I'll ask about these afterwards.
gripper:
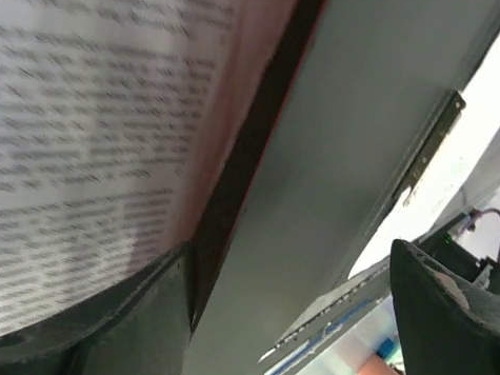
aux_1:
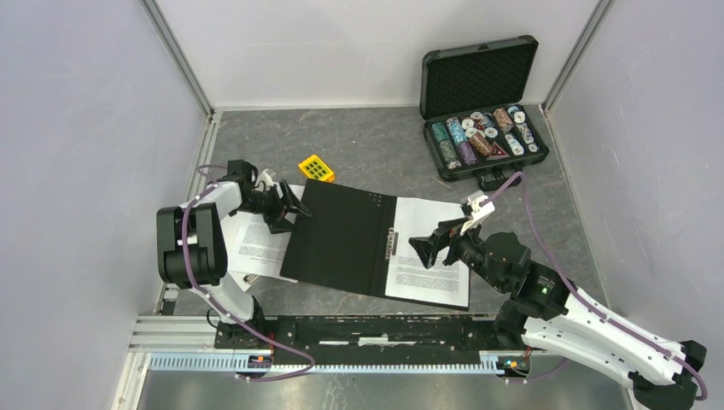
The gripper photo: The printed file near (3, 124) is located eighty-seven millimetres from the end effector's fingertips.
